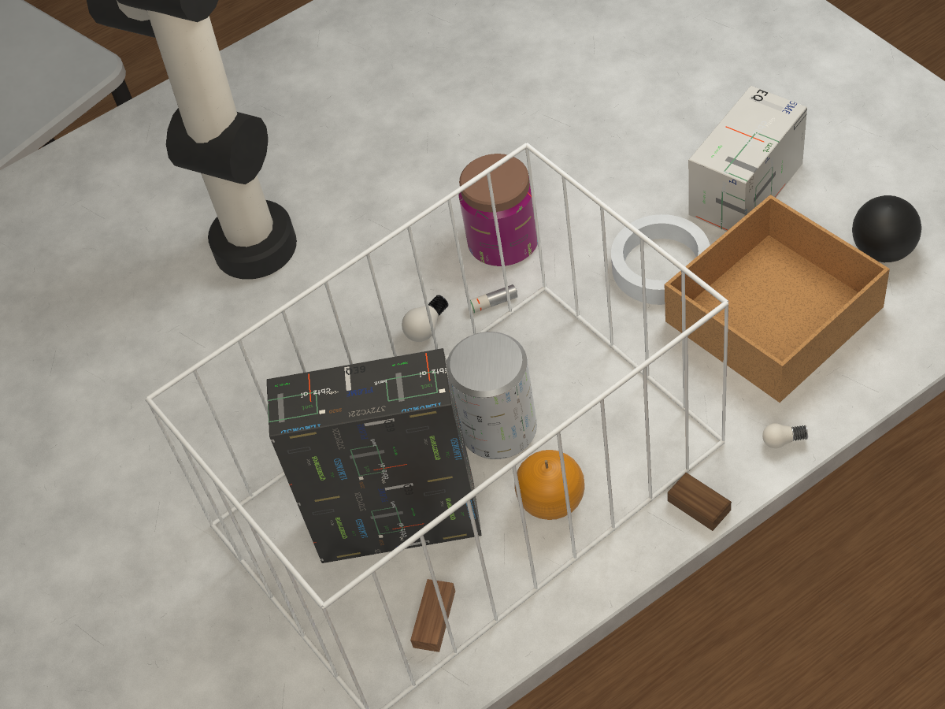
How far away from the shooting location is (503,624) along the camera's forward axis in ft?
4.26

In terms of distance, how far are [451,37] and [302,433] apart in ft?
2.42

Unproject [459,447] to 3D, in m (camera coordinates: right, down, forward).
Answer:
(-0.011, 0.078, 1.237)

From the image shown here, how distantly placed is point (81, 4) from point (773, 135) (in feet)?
7.09

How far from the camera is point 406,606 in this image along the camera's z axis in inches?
52.01

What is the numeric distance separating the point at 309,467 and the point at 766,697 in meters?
1.10

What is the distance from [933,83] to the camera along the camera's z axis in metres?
1.63

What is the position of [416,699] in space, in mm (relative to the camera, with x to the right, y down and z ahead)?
(-48, 295, 1266)

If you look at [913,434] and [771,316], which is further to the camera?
[913,434]

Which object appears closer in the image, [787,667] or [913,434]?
[787,667]

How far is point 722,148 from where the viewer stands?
149.3 centimetres

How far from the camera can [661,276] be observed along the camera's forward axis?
59.54 inches

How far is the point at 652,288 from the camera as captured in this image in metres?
1.47

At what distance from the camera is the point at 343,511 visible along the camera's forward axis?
1.29 meters

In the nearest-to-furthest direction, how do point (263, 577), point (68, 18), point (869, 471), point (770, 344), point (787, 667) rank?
point (263, 577)
point (770, 344)
point (787, 667)
point (869, 471)
point (68, 18)

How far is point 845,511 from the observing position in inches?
88.96

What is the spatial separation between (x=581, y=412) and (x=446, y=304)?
1.193ft
